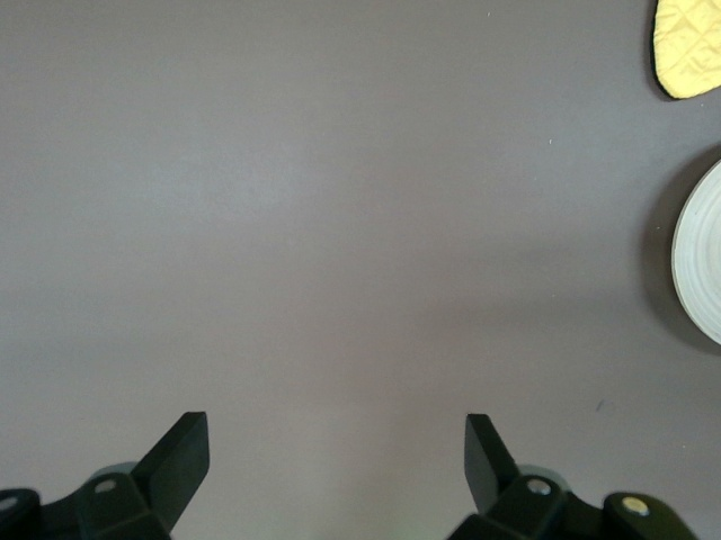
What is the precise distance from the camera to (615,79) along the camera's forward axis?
55.5 cm

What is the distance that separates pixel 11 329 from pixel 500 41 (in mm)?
788

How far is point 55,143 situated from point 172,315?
0.282m

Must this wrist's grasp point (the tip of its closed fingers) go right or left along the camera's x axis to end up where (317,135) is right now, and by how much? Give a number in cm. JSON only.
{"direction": "left", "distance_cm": 5.2}

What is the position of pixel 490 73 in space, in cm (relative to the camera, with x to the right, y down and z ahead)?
(16.3, -25.9, 55.9)

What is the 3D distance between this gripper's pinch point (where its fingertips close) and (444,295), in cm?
45.5

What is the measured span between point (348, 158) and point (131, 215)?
311 mm

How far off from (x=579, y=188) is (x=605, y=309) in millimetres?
171

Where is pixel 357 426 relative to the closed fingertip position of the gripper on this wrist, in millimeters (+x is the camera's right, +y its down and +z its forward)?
(1, 160, 471)

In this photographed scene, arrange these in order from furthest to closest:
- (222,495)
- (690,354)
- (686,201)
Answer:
1. (222,495)
2. (690,354)
3. (686,201)

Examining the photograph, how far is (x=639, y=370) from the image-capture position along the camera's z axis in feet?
1.999

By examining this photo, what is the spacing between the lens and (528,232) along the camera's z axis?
586 millimetres

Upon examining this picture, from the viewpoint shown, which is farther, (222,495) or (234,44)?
(222,495)

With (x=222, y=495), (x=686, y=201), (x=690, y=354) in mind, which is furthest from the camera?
(x=222, y=495)

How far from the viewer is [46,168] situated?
0.595 metres

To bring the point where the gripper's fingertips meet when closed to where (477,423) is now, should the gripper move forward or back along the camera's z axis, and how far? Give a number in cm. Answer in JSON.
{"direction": "back", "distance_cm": 2.3}

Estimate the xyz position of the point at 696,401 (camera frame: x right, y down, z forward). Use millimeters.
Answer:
(471, 179, 613)

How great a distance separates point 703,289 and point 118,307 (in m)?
0.794

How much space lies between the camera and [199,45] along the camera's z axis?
565mm

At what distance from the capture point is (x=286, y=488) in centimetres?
65.4

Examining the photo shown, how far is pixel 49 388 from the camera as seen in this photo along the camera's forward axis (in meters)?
0.643

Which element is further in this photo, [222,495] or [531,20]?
[222,495]

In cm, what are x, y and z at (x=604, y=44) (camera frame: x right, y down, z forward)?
(30.5, -29.3, 55.0)

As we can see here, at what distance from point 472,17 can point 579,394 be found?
529 millimetres

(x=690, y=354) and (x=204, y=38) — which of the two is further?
(x=690, y=354)

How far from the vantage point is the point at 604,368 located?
2.003ft

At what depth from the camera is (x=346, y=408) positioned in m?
0.631
